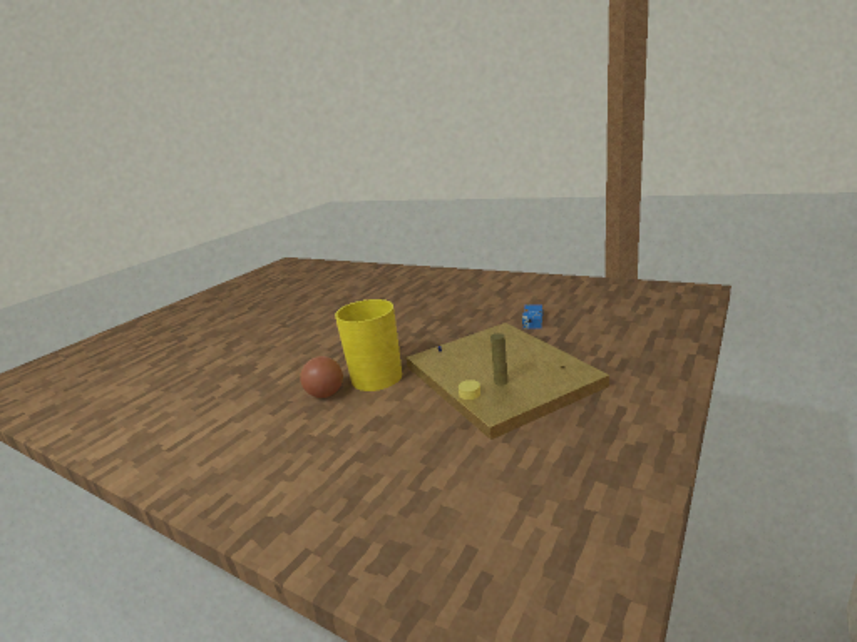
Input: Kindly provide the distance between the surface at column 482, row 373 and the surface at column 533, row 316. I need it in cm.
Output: 19
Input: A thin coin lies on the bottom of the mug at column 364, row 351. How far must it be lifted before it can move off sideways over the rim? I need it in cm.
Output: 10
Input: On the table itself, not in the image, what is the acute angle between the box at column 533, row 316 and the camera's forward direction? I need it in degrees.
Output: 18
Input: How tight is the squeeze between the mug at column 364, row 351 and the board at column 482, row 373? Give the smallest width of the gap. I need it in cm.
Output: 1
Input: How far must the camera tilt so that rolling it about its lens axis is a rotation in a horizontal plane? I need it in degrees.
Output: 67
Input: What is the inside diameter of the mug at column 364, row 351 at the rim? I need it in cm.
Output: 7
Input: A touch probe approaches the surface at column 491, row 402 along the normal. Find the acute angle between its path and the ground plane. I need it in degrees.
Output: 90
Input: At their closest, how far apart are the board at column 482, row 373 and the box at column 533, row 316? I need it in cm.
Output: 3
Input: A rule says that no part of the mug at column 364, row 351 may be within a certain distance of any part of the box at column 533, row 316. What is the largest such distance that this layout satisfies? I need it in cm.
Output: 22
